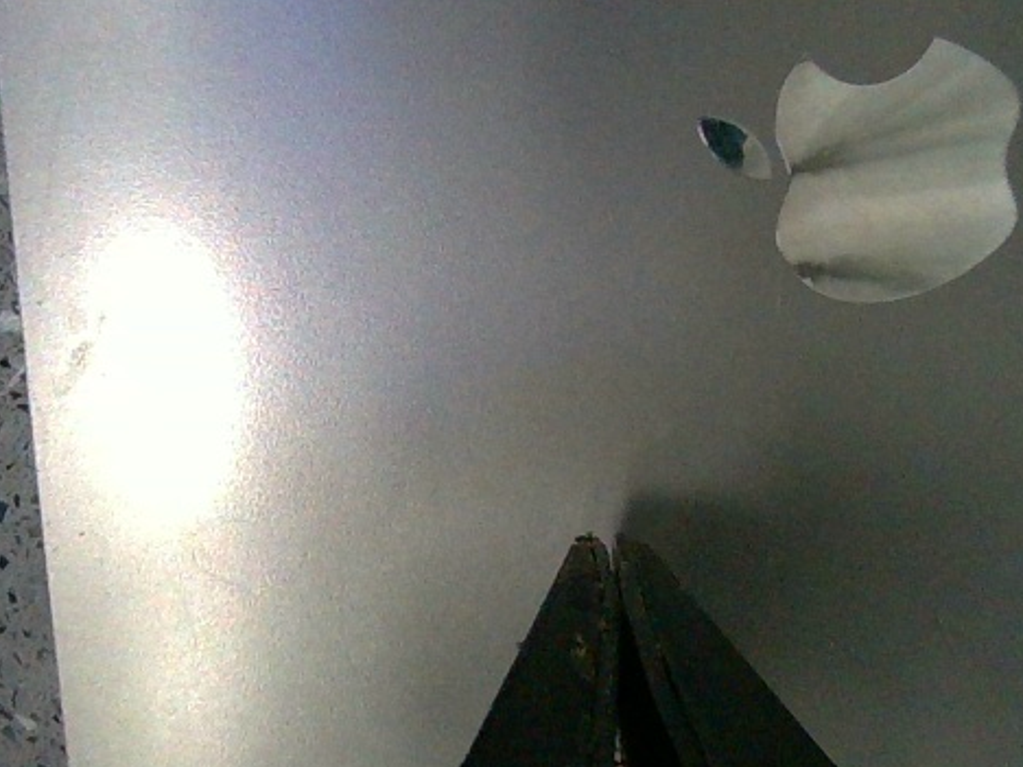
Does the logo measure less than 0.01 metres from side to side? Format: JSON

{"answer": false}

Could you tell me how far apart the lid at (385, 274) and the logo at (901, 169) really are, in m? Format: JSON

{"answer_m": 0.064}

